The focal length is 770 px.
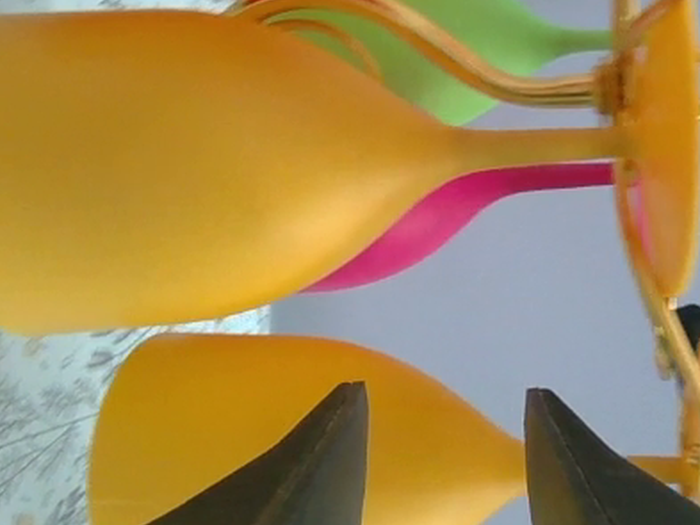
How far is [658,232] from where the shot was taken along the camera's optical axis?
0.174m

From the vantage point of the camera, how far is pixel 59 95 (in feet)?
0.597

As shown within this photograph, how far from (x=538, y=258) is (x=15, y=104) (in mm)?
589

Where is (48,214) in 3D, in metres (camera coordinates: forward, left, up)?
(0.181, 0.065, 0.010)

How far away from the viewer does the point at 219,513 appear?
0.087 m

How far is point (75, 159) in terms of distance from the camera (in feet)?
0.585

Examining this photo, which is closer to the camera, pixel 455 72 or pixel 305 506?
pixel 305 506

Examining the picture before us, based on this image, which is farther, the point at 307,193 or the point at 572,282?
the point at 572,282

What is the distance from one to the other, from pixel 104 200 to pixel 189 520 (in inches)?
4.24

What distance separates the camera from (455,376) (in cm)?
73.8

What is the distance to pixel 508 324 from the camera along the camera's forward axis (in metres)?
0.721

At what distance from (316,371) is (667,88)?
0.119m

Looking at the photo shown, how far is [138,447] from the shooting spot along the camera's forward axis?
8.36 inches

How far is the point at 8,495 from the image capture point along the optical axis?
43.1cm

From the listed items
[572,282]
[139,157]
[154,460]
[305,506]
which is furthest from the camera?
[572,282]

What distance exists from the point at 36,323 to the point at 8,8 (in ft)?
0.977

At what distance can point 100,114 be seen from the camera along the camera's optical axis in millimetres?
179

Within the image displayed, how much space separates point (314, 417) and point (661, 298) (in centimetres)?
9.9

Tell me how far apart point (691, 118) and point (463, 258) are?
58.4cm

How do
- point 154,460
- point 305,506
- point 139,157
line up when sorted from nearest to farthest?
point 305,506, point 139,157, point 154,460

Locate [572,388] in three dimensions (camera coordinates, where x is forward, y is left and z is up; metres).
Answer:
(0.696, -0.210, -0.119)

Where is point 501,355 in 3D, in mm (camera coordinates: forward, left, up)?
(722, -147, -89)

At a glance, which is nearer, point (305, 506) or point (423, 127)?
point (305, 506)
